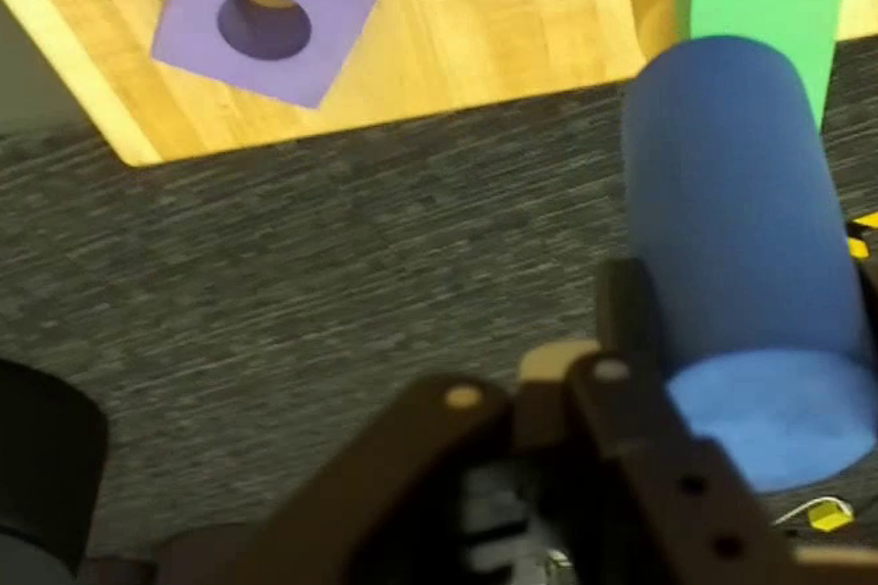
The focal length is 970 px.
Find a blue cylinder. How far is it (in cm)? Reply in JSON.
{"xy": [740, 199], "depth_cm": 16.0}
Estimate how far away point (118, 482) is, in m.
3.241
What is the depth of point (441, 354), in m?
2.804
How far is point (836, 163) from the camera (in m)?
2.283
